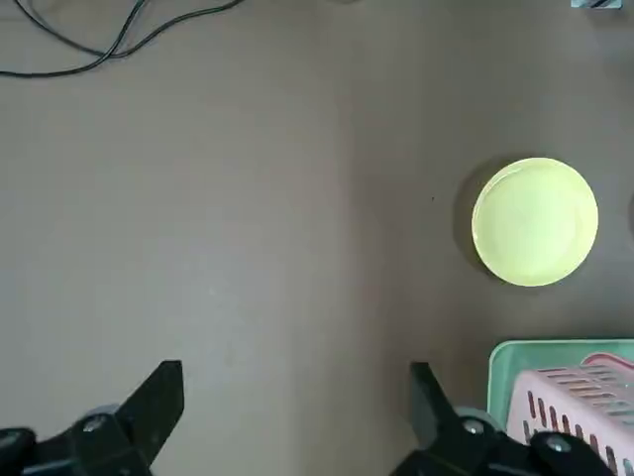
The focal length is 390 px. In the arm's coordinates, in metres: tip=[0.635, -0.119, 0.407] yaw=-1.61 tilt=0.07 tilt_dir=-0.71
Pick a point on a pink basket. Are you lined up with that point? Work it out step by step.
Pink basket: at (584, 401)
Where the gripper would land: (305, 259)
Offset right in the picture ≈ 0.298 m
Offset up in the picture ≈ -0.135 m
Picture right, in the arm's axes = (cos(yaw), sin(yaw)) = (cos(-1.61), sin(-1.61)) = (-0.039, -0.999)
Picture up, in the arm's axes = (-sin(yaw), cos(yaw)) = (0.999, -0.039)
Move = offset right × picture right + offset up × picture up = 0.298 × (-0.039, -0.999) + (-0.135) × (0.999, -0.039) = (-0.146, -0.292) m
Target = tip + move = (0.635, -0.119) + (-0.146, -0.292) = (0.489, -0.411) m
Length of the move = √((-0.146)² + (-0.292)²) = 0.326 m
Lined up (within 0.02 m)? 0.326 ≥ 0.02, so no
